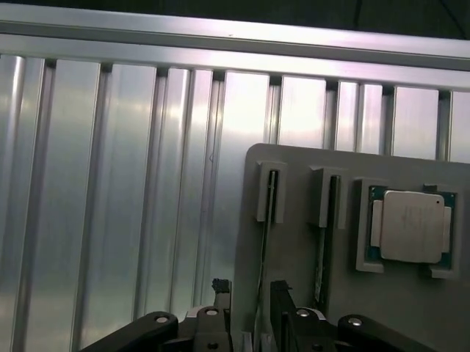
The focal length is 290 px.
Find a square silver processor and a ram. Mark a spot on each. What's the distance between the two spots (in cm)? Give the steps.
Square silver processor: at (410, 225), depth ≈ 17.5 cm
Ram: at (266, 242), depth ≈ 18.6 cm
Offset in the image plane ≈ 8.8 cm
Depth offset = 18.6 − 17.5 = 1.1 cm
Total distance = √(offset in the image plane² + depth offset²) = √(8.8² + 1.1²) = 8.9 cm
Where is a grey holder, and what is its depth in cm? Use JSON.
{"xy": [396, 307], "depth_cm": 18.6}
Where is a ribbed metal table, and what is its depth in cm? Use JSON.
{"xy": [111, 183], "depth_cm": 20.0}
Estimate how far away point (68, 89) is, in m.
0.20
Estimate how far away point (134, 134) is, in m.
0.20
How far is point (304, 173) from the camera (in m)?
0.19
